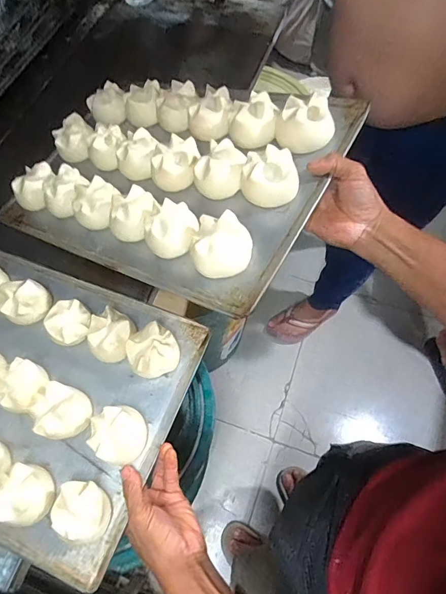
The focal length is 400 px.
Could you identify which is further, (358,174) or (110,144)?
(110,144)

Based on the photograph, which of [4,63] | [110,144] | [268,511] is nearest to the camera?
[110,144]

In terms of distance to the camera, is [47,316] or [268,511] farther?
[268,511]

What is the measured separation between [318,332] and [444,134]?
32.56 inches

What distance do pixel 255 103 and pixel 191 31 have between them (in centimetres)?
59.5

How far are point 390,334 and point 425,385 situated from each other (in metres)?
0.198

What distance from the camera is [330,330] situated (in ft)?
4.568

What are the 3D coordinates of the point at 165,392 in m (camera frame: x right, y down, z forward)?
(-0.074, 0.123, 0.505)

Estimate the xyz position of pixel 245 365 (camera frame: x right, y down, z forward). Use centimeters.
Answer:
(7.7, 23.6, 136.8)

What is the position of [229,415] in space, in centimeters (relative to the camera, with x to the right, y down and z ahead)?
(2.1, 38.7, 128.3)

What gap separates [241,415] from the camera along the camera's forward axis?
1.290 meters

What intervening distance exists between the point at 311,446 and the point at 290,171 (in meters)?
1.031

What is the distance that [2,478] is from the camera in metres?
0.419

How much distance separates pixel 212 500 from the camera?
1.186 metres

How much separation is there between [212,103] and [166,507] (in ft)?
1.672

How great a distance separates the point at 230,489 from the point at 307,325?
59.1cm

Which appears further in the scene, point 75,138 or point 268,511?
point 268,511

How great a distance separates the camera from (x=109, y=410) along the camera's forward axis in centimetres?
45.7

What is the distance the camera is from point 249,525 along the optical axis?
1.151 meters

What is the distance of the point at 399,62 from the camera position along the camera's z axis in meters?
0.565

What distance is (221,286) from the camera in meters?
0.434

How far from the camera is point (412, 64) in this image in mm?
562

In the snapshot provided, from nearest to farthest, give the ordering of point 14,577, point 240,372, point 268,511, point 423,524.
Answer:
point 423,524 → point 14,577 → point 268,511 → point 240,372
